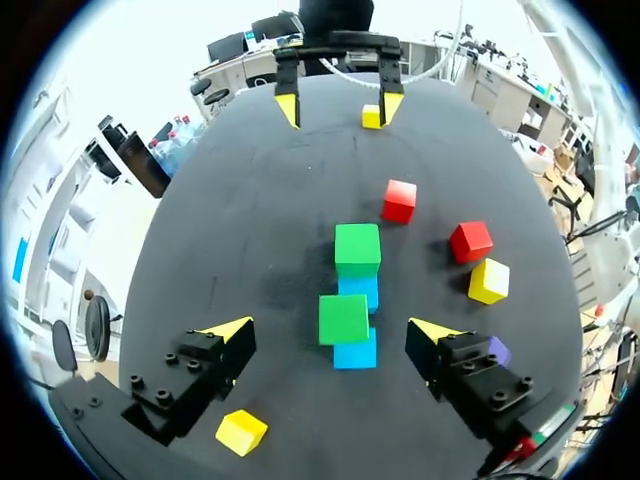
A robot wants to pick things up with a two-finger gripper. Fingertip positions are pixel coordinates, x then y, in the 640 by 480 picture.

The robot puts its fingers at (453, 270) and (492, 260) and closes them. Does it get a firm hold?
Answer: No

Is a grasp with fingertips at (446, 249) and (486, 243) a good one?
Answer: Yes

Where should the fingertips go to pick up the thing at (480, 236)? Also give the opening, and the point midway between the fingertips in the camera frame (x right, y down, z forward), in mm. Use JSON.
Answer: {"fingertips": [[435, 251], [496, 249]], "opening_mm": 81, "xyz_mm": [144, 6, 183]}

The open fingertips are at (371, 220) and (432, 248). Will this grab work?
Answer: No

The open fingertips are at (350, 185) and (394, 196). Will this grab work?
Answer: No

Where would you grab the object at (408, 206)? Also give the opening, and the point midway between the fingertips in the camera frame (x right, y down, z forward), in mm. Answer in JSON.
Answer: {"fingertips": [[374, 201], [421, 212]], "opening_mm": 52, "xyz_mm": [74, -41, 216]}

